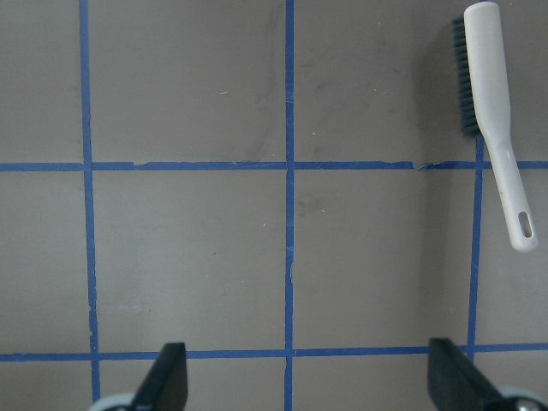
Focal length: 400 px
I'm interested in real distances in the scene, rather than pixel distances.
Straight-line distance, the spot at (456,50) to the spot at (317,134): 7.7 in.
Measured from the camera, the spot at (317,134) is 19.1 in away.
The spot at (372,84) sits 19.0 in from the camera.
The camera sees the spot at (456,50) at a depth of 18.9 in.
As far as I can tell, the spot at (427,48) is 18.9 in from the camera.
The spot at (133,211) appears at a camera distance of 19.1 in.
The camera sees the spot at (469,45) at a depth of 17.1 in.
